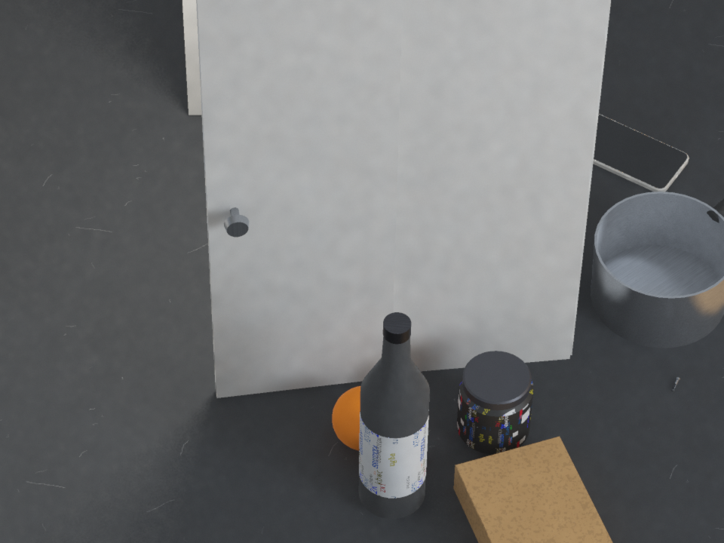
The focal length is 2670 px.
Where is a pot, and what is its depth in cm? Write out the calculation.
Pixel: (660, 269)
Edges: (657, 191), (657, 347)
Apparent span = 347 - 191 = 156 px
Actual span ≈ 19.3 cm
Distance from the camera = focal length · actual span / apparent span = 2670 · 19.3 / 156 = 330.3 cm
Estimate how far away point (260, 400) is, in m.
3.136
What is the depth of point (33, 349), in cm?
318.3
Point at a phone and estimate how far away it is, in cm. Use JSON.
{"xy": [636, 155], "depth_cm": 339.1}
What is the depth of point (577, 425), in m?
3.116
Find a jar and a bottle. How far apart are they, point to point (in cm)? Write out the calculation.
Jar: at (495, 403), depth ≈ 301.4 cm
Bottle: at (394, 427), depth ≈ 289.7 cm
Offset across the image ≈ 11.7 cm
Depth offset = 301.4 - 289.7 = 11.7 cm
Straight-line distance = √(offset across the image² + depth offset²) = √(11.7² + 11.7²) = 16.5 cm
